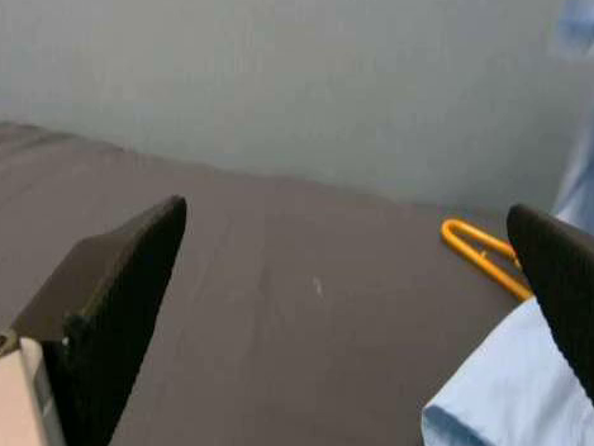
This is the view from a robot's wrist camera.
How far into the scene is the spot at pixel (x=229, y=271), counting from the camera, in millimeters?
500 mm
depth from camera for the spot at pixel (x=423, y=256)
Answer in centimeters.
56.8 cm
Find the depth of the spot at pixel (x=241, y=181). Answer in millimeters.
675 mm
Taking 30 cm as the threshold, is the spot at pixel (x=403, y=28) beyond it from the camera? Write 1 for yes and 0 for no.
1
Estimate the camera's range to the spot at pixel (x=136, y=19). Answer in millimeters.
706 mm
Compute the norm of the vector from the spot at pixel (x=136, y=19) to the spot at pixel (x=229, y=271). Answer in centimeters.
41.6 cm
